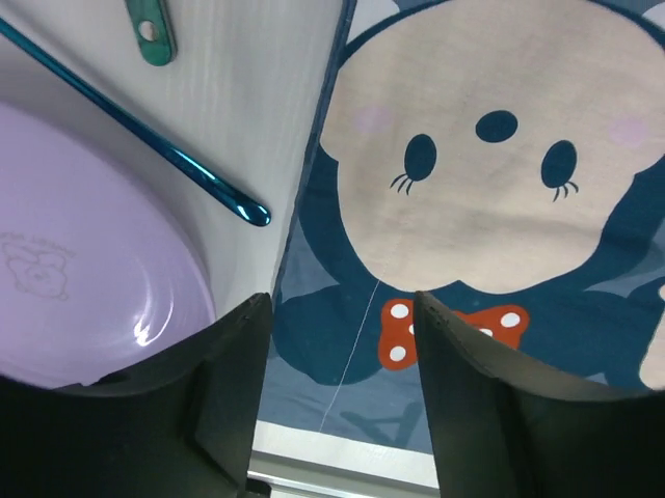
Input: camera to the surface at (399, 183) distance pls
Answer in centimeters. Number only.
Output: 16.6
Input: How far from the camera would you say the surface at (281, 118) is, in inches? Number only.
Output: 6.1
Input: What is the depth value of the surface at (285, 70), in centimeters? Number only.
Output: 14.5
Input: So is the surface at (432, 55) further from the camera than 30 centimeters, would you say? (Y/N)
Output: N
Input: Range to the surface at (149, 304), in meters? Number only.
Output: 0.212
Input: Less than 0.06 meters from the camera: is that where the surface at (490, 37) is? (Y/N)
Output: N
